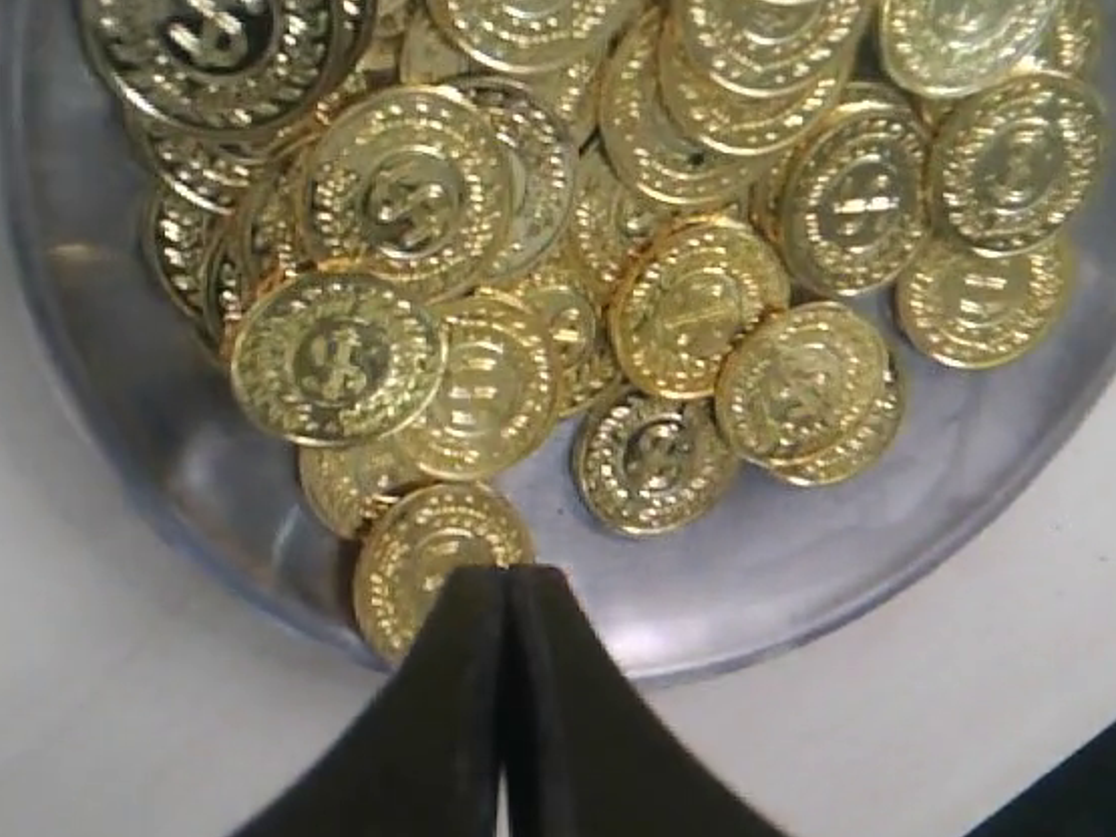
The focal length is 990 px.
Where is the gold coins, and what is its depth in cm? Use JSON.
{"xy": [700, 302], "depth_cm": 17.8}
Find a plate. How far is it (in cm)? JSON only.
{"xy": [811, 566], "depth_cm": 20.5}
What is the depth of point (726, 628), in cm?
20.3
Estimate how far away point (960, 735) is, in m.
0.246
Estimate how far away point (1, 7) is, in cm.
12.5
